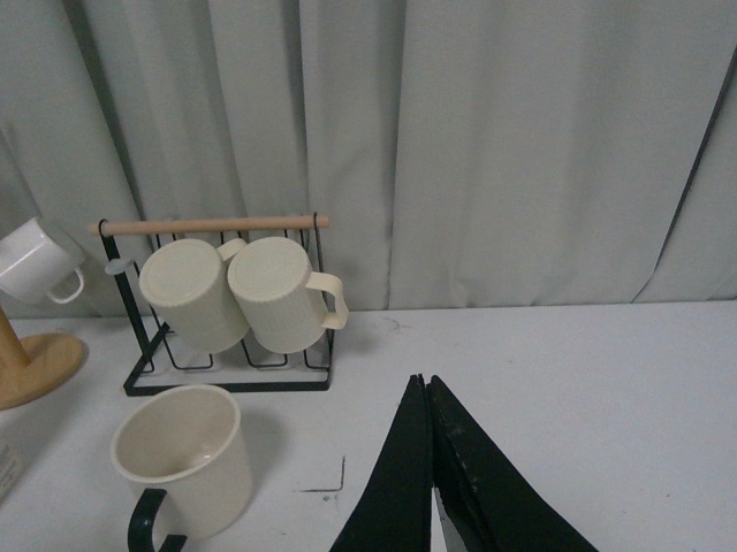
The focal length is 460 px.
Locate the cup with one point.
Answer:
(185, 461)

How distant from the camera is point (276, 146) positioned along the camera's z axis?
47.4 centimetres

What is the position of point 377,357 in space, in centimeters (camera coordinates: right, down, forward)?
(1.0, 8.9, 54.3)

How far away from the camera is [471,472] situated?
6.9 cm

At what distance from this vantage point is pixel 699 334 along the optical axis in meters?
0.559

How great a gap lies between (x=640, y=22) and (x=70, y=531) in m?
0.656

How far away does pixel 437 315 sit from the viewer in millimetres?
610

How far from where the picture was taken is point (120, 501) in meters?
0.389

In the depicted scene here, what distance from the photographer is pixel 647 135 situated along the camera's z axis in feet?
1.514

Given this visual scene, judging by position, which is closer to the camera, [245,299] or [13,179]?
[245,299]

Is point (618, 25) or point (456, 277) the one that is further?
point (456, 277)

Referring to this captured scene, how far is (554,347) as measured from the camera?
545 millimetres

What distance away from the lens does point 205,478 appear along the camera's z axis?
31.8 cm

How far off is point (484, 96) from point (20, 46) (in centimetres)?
43.6

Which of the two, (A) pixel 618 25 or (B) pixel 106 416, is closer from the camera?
(A) pixel 618 25

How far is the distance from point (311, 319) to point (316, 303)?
17mm

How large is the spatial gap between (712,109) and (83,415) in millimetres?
707

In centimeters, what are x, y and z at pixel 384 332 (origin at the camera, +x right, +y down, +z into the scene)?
(1.9, 6.5, 58.2)
